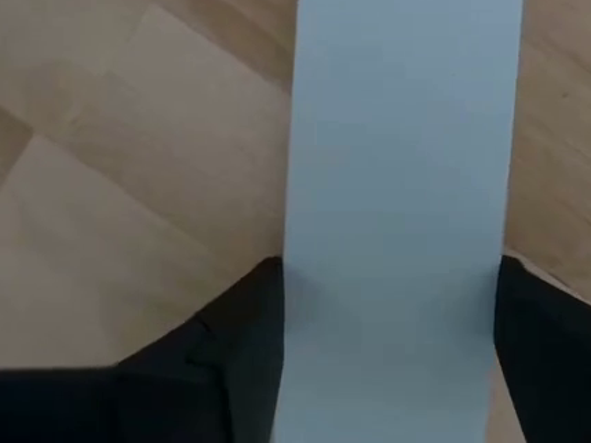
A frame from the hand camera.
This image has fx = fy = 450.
The straight-line distance between the gripper tips and the long white plastic strip at x=411, y=8 is 6.1 cm.
